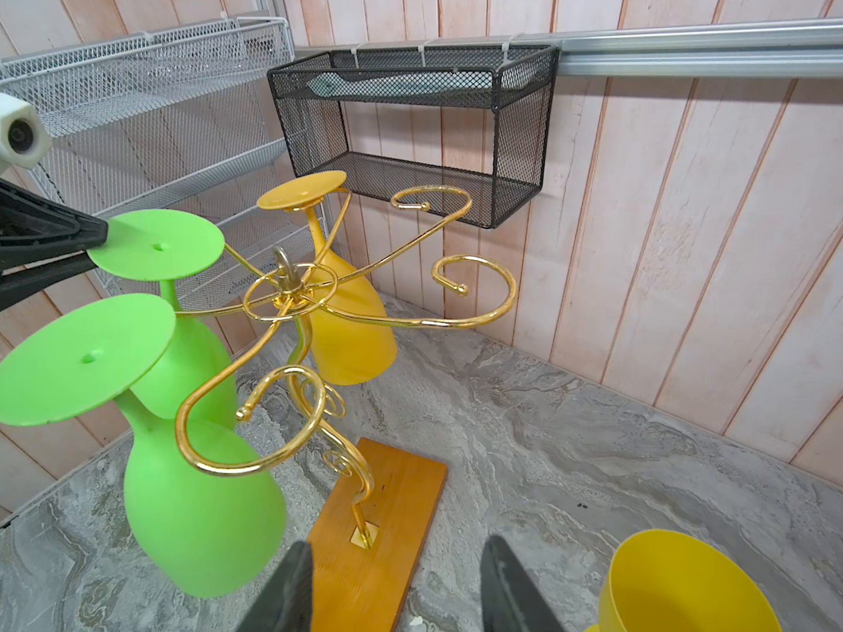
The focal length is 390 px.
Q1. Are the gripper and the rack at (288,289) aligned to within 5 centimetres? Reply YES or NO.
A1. NO

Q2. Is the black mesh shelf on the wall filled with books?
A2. No, it isn't.

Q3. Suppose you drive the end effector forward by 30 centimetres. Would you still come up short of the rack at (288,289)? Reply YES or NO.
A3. NO

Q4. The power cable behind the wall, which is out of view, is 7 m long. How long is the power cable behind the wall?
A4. The power cable behind the wall is 7 m long.

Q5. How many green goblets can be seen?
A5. There are two green goblets.

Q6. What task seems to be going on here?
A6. Hanging plastic goblets on a rack

